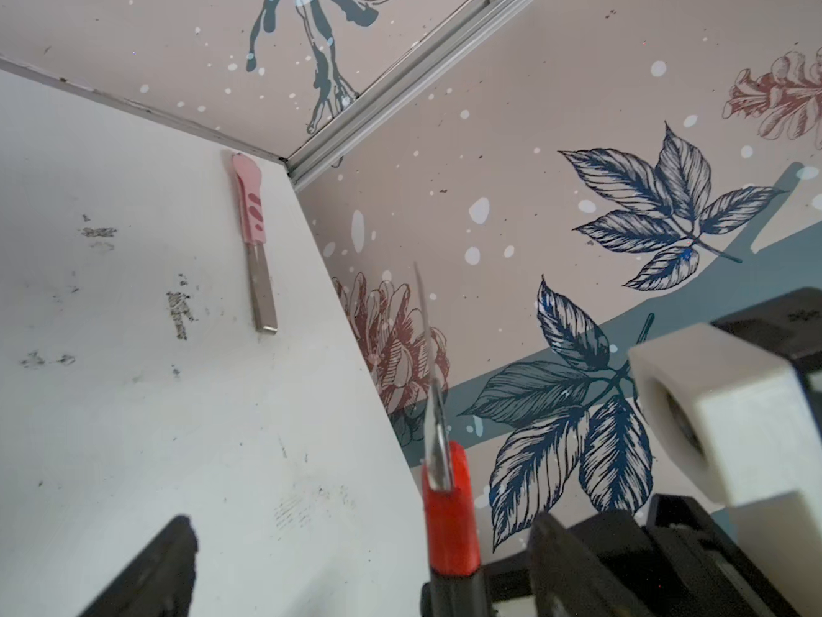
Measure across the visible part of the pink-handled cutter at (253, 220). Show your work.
Real size: about 23.2 cm
Opposite edges: (245, 155), (269, 333)
Size in pixels = sqrt((269 - 245)^2 + (333 - 155)^2) = 180 px
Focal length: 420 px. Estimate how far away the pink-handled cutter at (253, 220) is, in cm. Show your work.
Depth = focal length * real size / size in pixels = 420 * 23.2 / 180 = 54.1 cm
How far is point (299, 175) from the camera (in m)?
0.74
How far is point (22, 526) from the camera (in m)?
0.24
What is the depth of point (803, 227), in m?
0.44
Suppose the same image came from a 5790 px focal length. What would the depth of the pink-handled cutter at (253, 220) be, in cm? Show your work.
Depth = focal length * real size / size in pixels = 5790 * 23.2 / 180 = 746.3 cm
